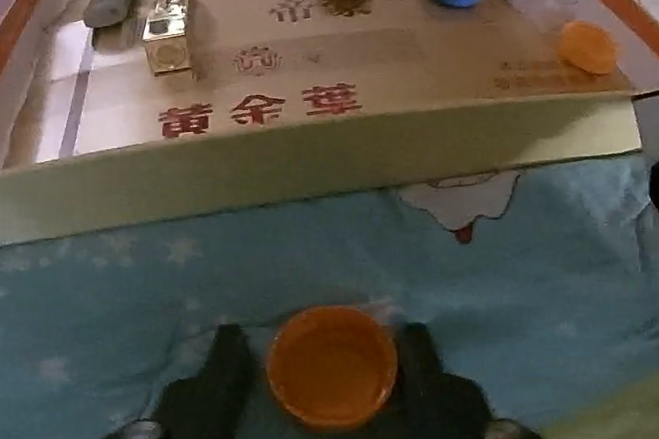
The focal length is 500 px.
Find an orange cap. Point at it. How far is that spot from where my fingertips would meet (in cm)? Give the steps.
Where the fingertips would meet: at (323, 340), depth ≈ 13.1 cm
Orange cap: at (331, 361), depth ≈ 11.5 cm
Ahead = object depth − fingertip depth = 11.5 − 13.1 = -1.6 cm
Right of the fingertips ≈ 0.2 cm
Down from the fingertips ≈ 0.1 cm
Straight-line distance = √(ahead² + right² + down²) = √((-1.6)² + 0.2² + 0.1²) = 1.6 cm
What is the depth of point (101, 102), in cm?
18.7
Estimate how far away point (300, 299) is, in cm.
13.5
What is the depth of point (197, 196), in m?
0.146
